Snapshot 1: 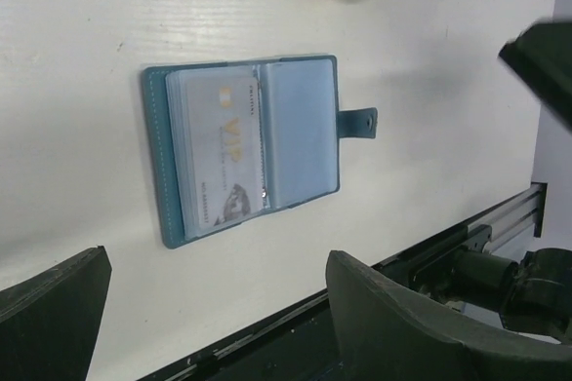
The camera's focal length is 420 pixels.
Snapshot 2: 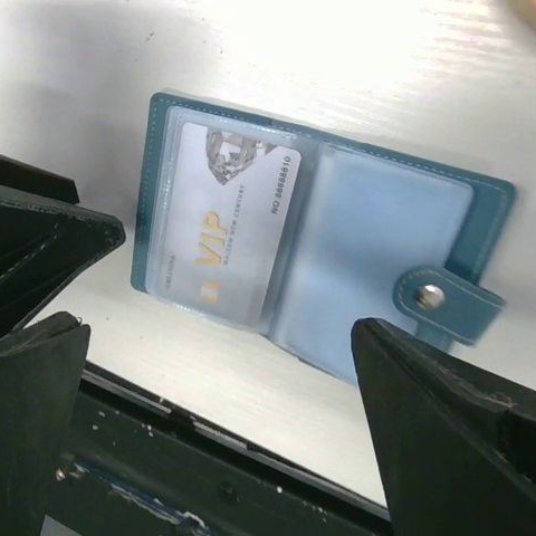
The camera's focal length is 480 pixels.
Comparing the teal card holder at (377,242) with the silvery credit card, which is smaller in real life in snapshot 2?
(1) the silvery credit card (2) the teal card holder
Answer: (1) the silvery credit card
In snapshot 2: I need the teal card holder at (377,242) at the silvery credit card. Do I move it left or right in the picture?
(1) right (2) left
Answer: (2) left
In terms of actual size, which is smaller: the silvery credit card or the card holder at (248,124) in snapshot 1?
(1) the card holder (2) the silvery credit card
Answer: (2) the silvery credit card
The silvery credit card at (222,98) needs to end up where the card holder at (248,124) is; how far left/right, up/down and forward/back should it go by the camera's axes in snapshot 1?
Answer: Right 1.6 cm, down 1.2 cm, forward 1.6 cm
